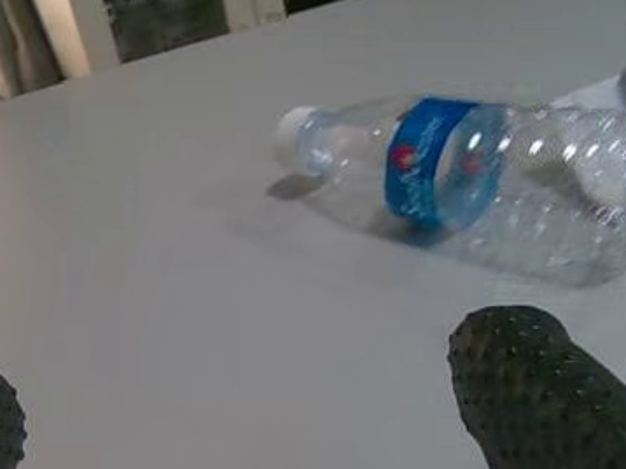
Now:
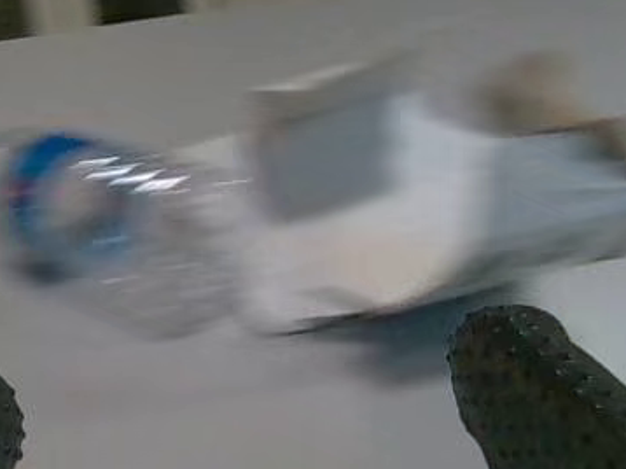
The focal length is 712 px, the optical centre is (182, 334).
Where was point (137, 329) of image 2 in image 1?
[538, 279]
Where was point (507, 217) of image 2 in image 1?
out of view
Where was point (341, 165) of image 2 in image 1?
out of view
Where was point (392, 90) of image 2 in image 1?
out of view
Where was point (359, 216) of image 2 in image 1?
out of view
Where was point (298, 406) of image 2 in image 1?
out of view
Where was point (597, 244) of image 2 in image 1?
out of view
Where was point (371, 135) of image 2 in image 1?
out of view
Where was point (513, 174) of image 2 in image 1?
out of view
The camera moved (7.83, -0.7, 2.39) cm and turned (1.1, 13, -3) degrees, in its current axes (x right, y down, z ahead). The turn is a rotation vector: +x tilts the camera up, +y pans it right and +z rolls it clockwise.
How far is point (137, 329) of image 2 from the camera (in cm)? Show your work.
Match in image 1: (538, 279)
Lens distortion: small
With the camera's turn undone = (538, 279) rotated by (-1.1, -13, 3) degrees = (355, 310)
Disparity in x = 355 - 137 = 218 px
Pixels from centre = 355 - 182 = 173 px
Depth = (focal length * move right - pixels from centre * move ahead) / disparity = (712 * 7.83 - 173 * 2.39) / 218 = (5574.96 - 413.47) / 218 = 5161.49 / 218 = 23.7 cm
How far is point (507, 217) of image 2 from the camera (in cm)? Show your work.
Match in image 1: out of view, so can't triangulate
Depth by eye ≈ 16.4 cm
